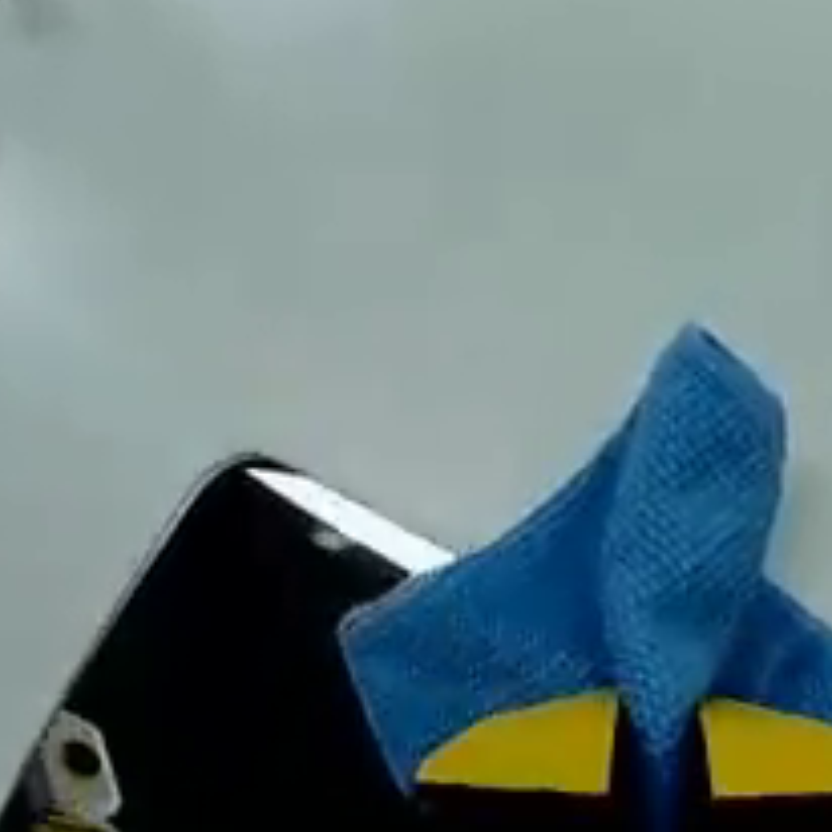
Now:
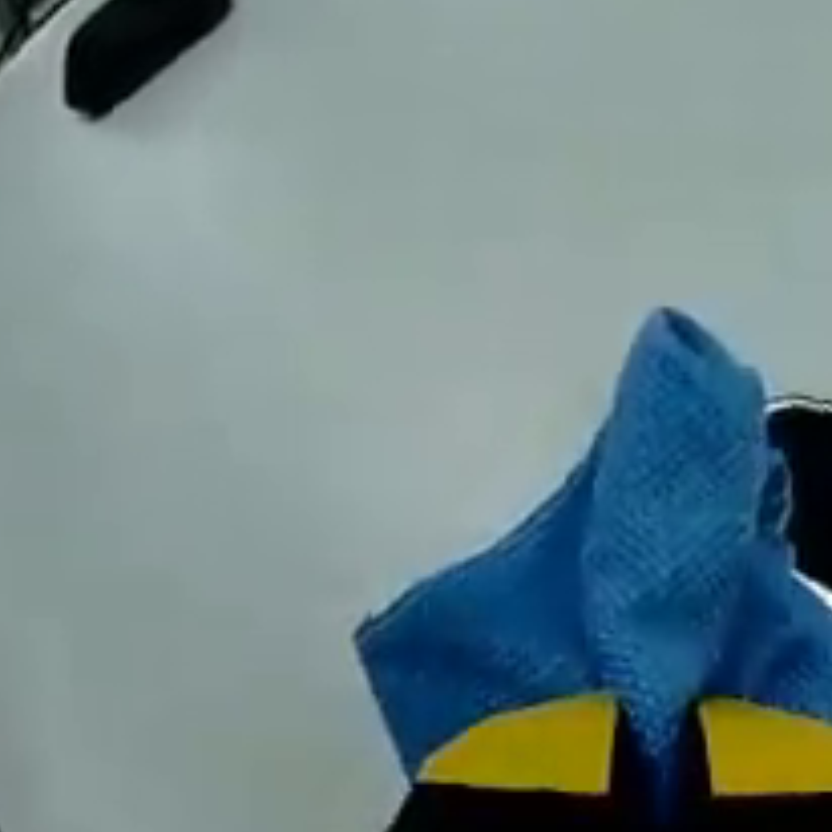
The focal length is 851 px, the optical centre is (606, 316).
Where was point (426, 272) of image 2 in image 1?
[65, 368]
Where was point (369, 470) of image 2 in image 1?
[13, 529]
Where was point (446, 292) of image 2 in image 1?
[75, 384]
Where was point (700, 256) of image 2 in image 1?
[242, 342]
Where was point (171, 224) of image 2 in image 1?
out of view
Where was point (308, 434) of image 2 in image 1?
out of view
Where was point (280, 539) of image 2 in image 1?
out of view
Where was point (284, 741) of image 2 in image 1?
out of view
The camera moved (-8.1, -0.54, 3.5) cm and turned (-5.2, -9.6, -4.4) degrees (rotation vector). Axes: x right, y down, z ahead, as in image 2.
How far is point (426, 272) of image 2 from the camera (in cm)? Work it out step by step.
In image 1: (65, 368)
Lens distortion: too large to triangulate
Depth ≈ 21.4 cm
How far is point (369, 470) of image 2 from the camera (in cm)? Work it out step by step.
In image 1: (13, 529)
Lens distortion: too large to triangulate
Depth ≈ 18.3 cm
